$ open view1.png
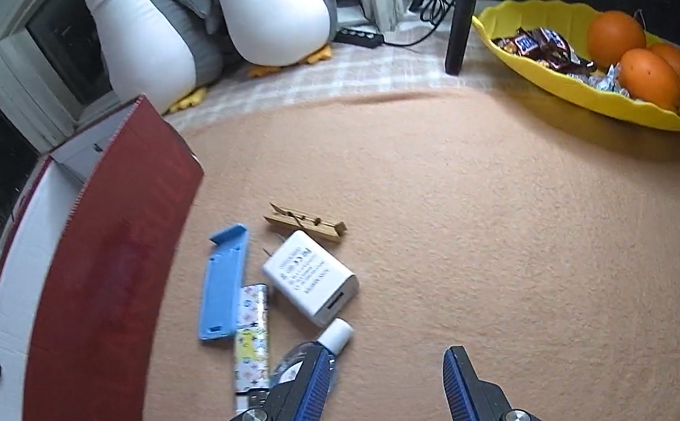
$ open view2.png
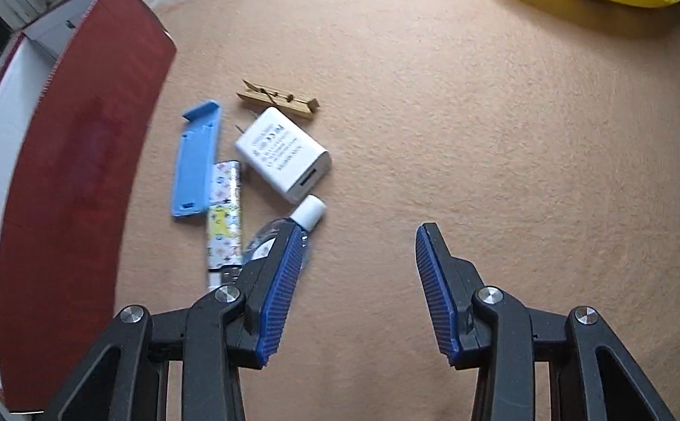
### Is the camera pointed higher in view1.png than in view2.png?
Yes.

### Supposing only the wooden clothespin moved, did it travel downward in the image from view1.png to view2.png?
No.

